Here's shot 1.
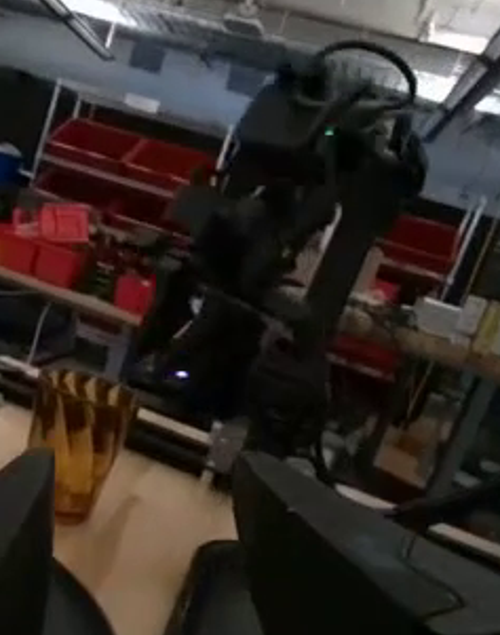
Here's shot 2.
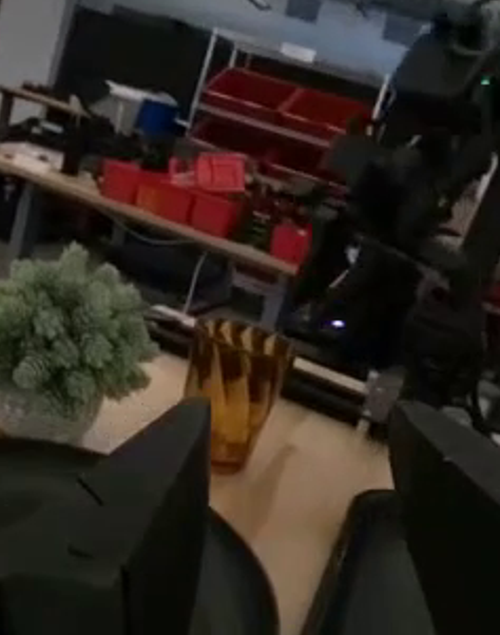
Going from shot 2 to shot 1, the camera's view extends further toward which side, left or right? right
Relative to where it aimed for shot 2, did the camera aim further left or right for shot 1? right
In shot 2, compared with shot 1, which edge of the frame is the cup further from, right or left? left
